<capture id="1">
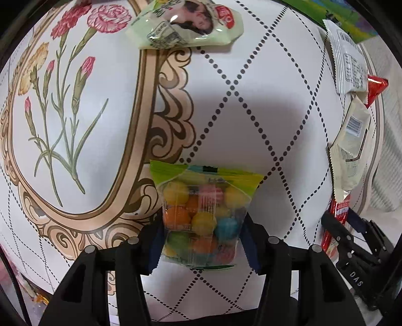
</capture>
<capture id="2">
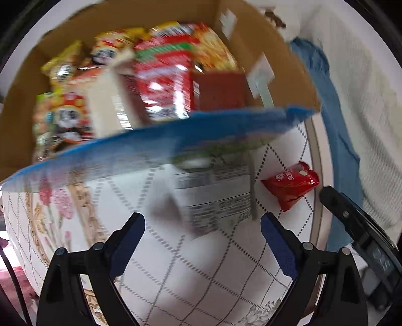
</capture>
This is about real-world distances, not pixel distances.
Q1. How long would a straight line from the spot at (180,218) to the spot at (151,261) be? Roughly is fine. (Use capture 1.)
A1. Approx. 3 cm

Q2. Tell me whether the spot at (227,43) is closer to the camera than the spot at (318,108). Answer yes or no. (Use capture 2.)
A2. No

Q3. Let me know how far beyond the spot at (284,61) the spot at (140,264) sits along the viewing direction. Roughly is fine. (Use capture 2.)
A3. Approx. 6 cm

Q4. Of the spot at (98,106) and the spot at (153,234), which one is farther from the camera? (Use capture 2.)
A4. The spot at (153,234)

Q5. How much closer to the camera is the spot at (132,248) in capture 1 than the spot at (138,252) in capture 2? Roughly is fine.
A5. 8 cm

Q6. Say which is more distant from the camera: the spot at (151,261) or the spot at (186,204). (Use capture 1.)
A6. The spot at (186,204)

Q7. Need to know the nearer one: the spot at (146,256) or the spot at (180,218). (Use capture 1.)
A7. The spot at (146,256)

